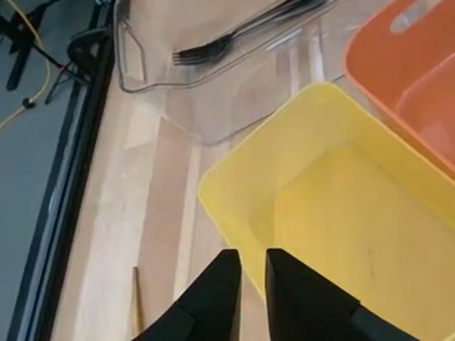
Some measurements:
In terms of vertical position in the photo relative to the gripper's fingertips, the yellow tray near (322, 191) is further up.
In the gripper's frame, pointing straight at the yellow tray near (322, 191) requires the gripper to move down.
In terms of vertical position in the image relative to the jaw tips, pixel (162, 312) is further down.
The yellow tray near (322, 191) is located 251 millimeters from the end effector's fingertips.
